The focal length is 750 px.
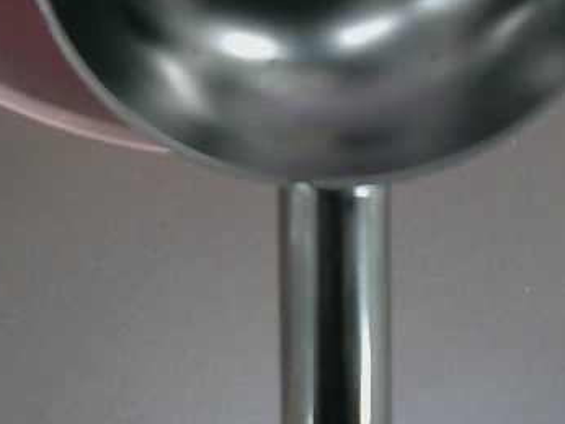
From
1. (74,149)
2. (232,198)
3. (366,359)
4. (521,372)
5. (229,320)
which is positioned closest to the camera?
(366,359)

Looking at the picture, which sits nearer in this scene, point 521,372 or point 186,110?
point 186,110

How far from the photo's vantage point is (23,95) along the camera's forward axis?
135mm

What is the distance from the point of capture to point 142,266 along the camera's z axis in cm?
25.8

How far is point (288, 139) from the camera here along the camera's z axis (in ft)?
0.361

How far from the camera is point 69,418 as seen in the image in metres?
0.276

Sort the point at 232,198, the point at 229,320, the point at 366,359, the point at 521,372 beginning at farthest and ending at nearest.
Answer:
the point at 521,372 → the point at 229,320 → the point at 232,198 → the point at 366,359

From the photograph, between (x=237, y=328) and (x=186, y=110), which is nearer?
(x=186, y=110)

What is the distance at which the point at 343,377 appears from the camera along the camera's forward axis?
0.103 metres

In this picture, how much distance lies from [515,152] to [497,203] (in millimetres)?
20

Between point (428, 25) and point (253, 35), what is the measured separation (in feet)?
0.087

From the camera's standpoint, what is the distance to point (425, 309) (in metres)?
0.294

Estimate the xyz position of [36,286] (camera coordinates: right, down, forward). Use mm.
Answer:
(-82, 25, 252)

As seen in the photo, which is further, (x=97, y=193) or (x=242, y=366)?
(x=242, y=366)

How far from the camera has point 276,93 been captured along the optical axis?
0.112 meters

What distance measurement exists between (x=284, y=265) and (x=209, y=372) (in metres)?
0.183

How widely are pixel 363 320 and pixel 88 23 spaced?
6.0 centimetres

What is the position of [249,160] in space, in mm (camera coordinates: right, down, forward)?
(-5, -8, 110)

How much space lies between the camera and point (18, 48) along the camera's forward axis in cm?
14.3

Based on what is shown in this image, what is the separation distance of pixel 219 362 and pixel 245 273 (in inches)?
1.47

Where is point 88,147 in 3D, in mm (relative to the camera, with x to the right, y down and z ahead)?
(-61, -20, 236)

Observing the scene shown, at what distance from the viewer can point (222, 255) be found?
0.866 ft
